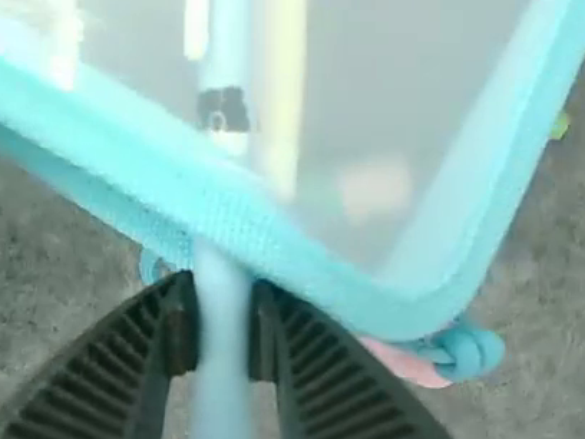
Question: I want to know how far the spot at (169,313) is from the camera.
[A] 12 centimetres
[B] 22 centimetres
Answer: A

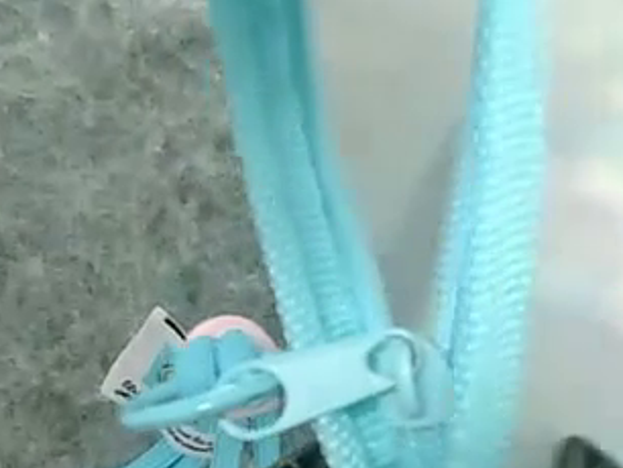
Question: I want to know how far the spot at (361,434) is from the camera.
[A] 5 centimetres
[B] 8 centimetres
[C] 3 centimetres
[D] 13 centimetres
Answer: D

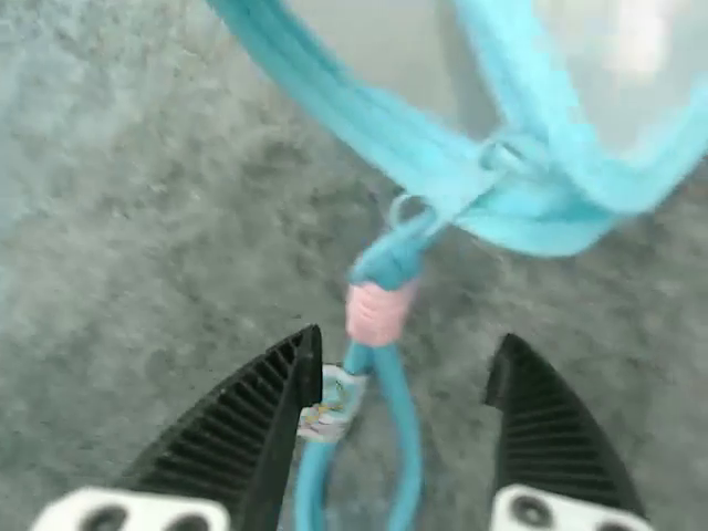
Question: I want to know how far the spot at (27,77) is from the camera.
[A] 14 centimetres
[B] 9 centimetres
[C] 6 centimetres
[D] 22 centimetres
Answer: D

